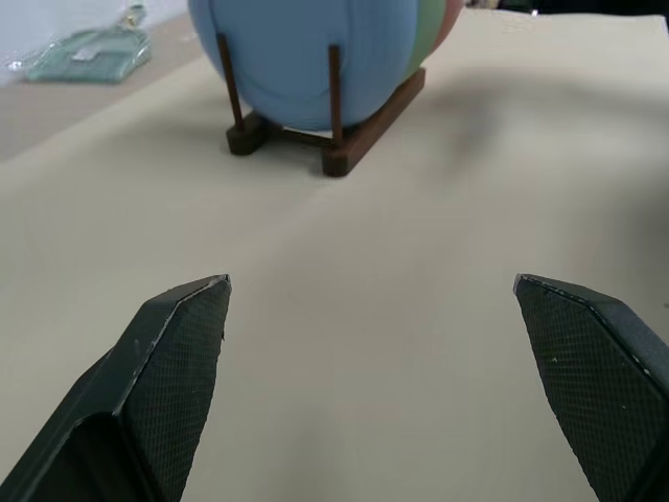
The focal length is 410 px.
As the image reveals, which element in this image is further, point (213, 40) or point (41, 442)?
point (213, 40)

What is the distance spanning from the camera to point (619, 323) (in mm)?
69

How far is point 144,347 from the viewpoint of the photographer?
0.064m

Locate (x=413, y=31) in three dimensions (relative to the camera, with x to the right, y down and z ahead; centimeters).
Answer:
(5.4, -15.2, 27.6)

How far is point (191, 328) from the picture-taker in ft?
0.251

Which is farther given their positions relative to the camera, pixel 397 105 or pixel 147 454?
pixel 397 105

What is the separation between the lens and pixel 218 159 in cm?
35.9

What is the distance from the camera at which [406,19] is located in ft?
0.868

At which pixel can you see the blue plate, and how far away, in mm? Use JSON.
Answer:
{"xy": [304, 52], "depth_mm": 294}

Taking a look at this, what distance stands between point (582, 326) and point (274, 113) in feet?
1.036

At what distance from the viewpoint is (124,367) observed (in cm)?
6.1

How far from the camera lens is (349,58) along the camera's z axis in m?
0.282

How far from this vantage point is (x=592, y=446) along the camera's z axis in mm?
72

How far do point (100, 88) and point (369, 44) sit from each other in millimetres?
400

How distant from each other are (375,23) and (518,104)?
219 mm

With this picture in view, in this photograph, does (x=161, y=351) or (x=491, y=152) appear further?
(x=491, y=152)

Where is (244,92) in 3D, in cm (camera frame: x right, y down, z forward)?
(-7.4, -13.7, 34.2)
